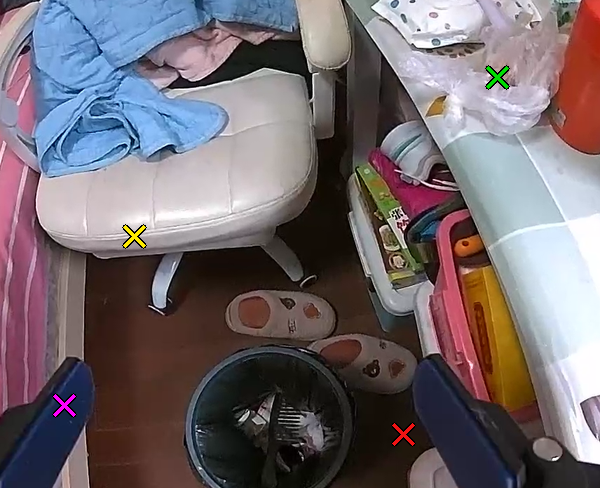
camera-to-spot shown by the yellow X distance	65 centimeters.
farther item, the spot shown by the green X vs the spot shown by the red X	The spot shown by the red X.
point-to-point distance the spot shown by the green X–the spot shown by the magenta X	39 centimeters.
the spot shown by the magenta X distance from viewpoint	9 centimeters.
